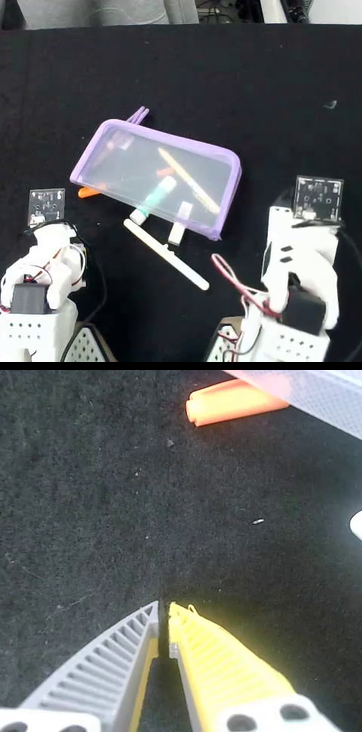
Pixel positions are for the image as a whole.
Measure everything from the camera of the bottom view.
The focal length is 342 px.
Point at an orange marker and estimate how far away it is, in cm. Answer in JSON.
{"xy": [234, 402], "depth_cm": 14.2}
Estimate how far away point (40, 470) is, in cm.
14.3
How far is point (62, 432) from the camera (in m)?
0.144
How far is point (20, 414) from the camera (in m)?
0.145
